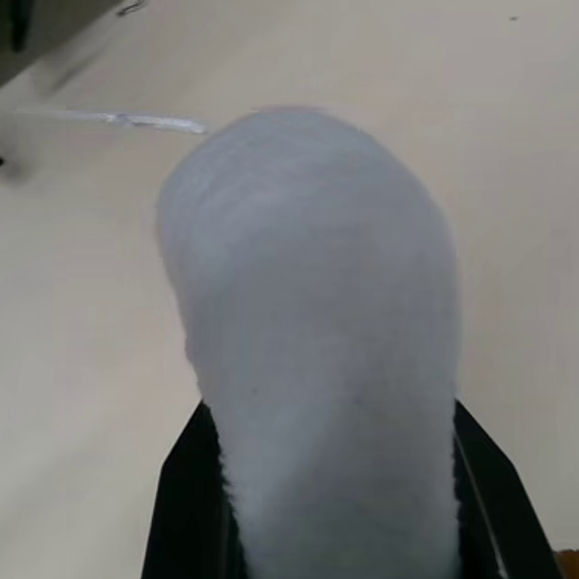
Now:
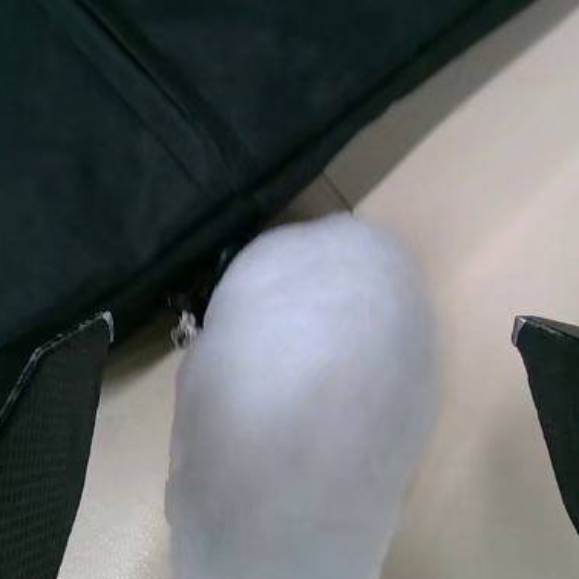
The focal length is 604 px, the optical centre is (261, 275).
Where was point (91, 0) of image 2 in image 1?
out of view
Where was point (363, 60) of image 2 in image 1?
out of view
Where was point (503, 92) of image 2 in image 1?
out of view
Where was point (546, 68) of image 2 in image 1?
out of view
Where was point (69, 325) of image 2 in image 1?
on the gripper
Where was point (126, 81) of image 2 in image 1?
out of view
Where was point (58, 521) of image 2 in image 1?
on the gripper
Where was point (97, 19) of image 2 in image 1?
out of view
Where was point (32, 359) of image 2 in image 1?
on the gripper
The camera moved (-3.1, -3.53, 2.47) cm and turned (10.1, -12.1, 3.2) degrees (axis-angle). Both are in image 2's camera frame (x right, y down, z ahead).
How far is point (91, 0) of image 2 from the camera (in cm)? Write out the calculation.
Match in image 1: out of view, so can't triangulate
Depth by eye ≈ 16.4 cm
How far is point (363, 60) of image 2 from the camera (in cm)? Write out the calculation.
Match in image 1: out of view, so can't triangulate
Depth by eye ≈ 15.7 cm
